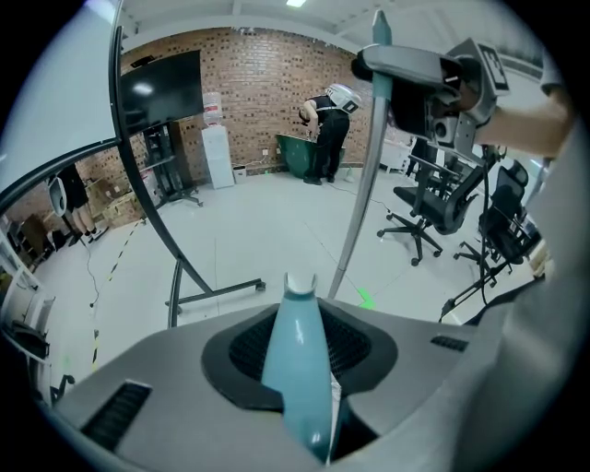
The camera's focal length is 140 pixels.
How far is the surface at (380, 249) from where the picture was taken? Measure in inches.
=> about 39.6 in
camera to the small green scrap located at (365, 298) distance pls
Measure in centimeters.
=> about 71.1 cm
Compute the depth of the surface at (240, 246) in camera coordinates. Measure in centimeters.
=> about 98.1 cm
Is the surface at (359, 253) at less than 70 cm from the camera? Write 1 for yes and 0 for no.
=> 0
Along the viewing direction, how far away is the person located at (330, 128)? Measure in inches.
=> about 57.6 in
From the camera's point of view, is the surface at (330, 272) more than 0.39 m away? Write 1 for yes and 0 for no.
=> 1
